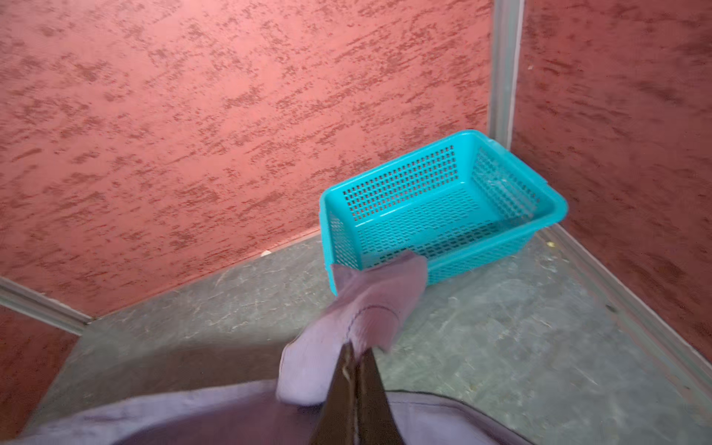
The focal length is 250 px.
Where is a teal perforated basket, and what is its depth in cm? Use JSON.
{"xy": [456, 201], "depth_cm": 54.2}
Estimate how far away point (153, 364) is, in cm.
54.0
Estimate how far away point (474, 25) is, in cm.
42.3
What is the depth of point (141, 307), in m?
0.677
